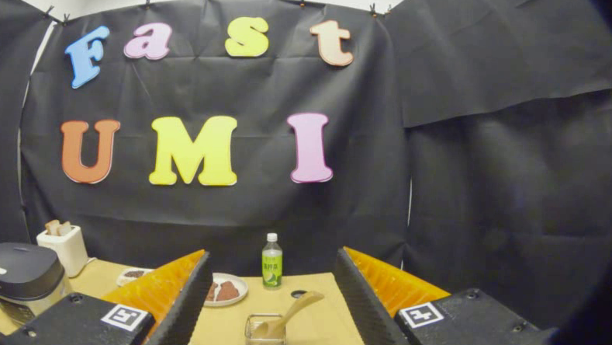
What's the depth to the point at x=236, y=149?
Approximately 97.1 cm.
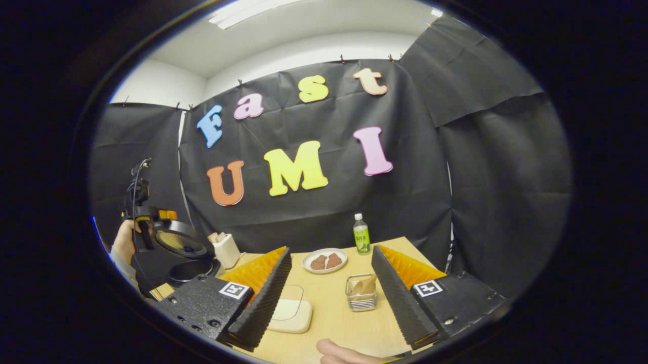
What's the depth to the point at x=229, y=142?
Approximately 98.8 cm.
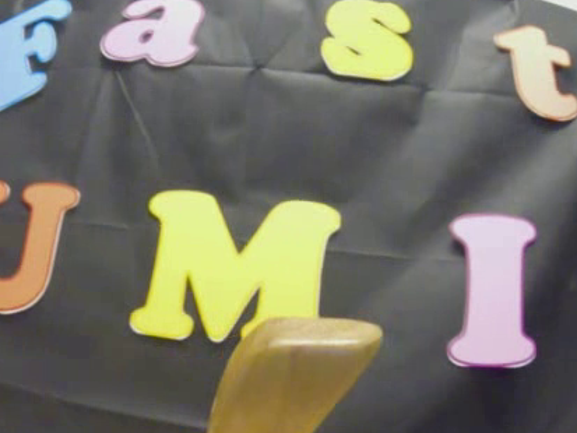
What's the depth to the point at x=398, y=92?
Approximately 92.3 cm.
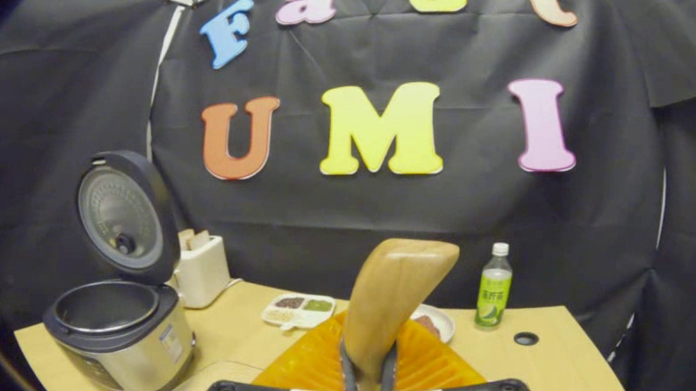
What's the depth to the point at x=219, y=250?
Approximately 76.3 cm.
